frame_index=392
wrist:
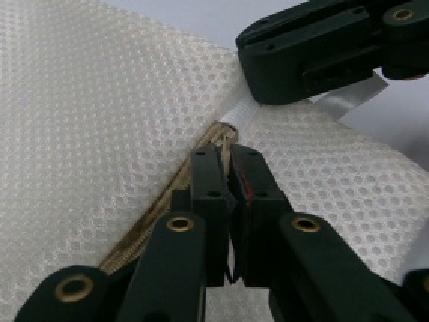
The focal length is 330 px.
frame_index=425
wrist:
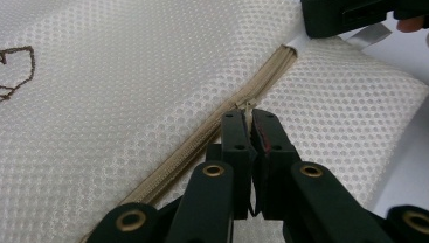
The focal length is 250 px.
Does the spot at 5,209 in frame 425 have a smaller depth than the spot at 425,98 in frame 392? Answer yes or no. Yes.
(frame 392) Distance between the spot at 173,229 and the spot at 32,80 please About 14.6 cm.
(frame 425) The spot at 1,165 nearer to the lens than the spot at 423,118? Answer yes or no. Yes.
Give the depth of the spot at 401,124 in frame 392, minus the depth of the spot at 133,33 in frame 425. 4.9 cm.
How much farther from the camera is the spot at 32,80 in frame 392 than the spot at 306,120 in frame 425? 4.7 cm.
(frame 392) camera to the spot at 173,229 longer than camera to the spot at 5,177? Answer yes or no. No.
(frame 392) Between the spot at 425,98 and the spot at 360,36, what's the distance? About 16.6 cm.
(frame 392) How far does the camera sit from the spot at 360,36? About 10.8 cm.
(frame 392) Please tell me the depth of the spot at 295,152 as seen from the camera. About 11.7 cm.
